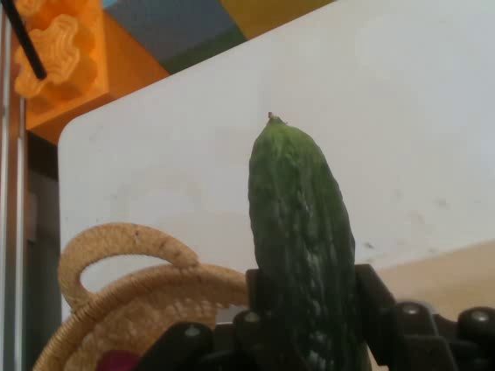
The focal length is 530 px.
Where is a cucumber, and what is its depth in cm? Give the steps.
Position in the image: (299, 219)
Edge pixels: (255, 255), (354, 240)
Span in the image = sqrt((354 - 255)**2 + (255 - 240)**2) = 100 px
Physical span ~ 3.2 cm
Distance = focal length * physical span / span in the image = 530 * 3.2 / 100 = 17.0 cm
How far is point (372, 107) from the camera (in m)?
0.448
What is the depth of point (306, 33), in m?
0.505
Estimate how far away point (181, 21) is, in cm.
83.4
